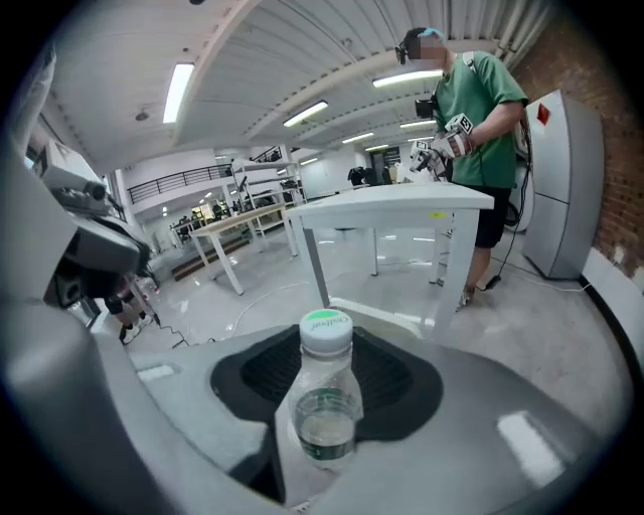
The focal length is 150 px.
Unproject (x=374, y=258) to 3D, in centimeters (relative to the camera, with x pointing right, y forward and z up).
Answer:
(38.9, 123.7, -4.4)

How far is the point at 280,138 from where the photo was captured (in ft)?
13.623

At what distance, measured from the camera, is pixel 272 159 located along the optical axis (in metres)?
5.599

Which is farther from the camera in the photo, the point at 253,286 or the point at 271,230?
the point at 271,230

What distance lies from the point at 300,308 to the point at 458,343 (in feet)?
3.407

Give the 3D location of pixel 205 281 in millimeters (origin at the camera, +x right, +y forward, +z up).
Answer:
(-1902, 1986, -443)

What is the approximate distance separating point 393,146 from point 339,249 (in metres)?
6.263

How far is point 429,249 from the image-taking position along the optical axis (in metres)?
1.442

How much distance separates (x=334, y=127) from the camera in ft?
13.474

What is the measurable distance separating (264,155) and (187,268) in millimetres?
5574

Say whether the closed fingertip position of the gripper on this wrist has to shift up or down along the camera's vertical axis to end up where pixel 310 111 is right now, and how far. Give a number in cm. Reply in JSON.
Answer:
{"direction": "up", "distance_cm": 311.7}

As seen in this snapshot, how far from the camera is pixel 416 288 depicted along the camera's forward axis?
1007mm

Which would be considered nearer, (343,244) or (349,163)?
(343,244)

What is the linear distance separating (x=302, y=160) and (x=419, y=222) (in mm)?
7128

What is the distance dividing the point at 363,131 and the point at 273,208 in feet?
17.392

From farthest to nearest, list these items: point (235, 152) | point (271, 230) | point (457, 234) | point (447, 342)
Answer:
point (235, 152)
point (271, 230)
point (447, 342)
point (457, 234)

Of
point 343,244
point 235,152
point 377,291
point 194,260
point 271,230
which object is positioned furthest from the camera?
point 235,152

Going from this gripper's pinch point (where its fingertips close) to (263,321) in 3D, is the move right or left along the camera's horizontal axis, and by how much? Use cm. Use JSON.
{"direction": "left", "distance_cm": 49.2}

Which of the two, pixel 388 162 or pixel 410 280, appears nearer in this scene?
pixel 410 280

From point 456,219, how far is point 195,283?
9.911ft

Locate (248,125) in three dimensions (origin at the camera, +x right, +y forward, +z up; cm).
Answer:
(-196.8, 285.0, 314.3)

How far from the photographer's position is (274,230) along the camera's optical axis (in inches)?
166.09

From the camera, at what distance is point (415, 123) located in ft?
12.352

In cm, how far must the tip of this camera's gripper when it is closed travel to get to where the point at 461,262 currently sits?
44.2

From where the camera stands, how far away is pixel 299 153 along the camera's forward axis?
601.4 cm

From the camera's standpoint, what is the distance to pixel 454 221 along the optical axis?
0.323 metres

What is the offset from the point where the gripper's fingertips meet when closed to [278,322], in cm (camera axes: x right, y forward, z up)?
(-35.8, 92.6, -45.9)
